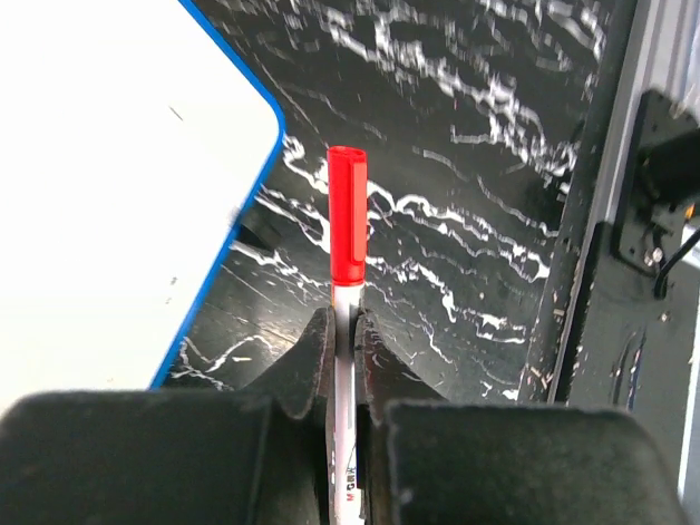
Between the spot at pixel (x=670, y=176) and the spot at pixel (x=626, y=492), which is nearer the lens?
The spot at pixel (x=626, y=492), I think.
Between the spot at pixel (x=36, y=262) and the spot at pixel (x=551, y=294), which is nearer the lens?
The spot at pixel (x=36, y=262), I think.
Between the spot at pixel (x=426, y=256) and the spot at pixel (x=83, y=28), which is nearer the lens?
The spot at pixel (x=83, y=28), I think.
Work out how far the spot at pixel (x=362, y=172) is from the camera's viewpoint. No need to be exact.
I'd say 0.13m.
Quick check: how far is the spot at pixel (x=362, y=172) from the spot at pixel (x=551, y=294)? No need to be exact.
Just about 0.29m.
